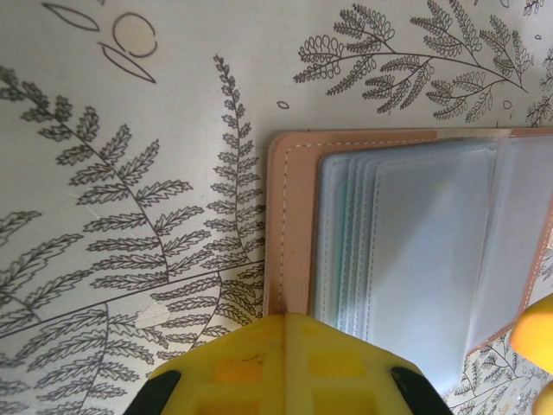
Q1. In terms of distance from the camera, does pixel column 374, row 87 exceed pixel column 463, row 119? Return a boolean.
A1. false

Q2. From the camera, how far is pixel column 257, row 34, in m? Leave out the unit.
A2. 0.072

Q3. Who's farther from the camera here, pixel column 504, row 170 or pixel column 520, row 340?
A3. pixel column 504, row 170

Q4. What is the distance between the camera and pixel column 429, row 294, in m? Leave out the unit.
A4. 0.113

